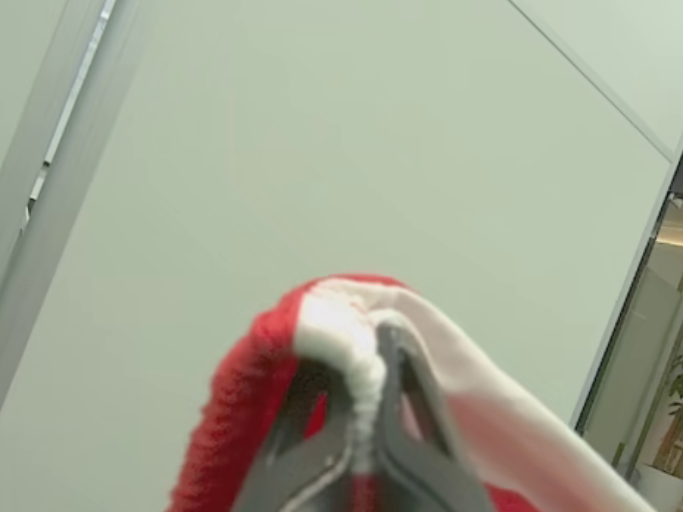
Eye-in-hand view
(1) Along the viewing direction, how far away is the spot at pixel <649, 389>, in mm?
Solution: 4176 mm
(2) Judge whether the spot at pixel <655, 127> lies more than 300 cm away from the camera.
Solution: no
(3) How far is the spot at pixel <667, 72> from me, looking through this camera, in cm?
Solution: 127.6 cm
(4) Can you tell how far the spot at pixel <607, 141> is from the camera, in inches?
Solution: 47.6 in
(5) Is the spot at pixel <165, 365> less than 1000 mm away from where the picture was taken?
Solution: yes
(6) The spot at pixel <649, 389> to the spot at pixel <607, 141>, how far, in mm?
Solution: 3406 mm
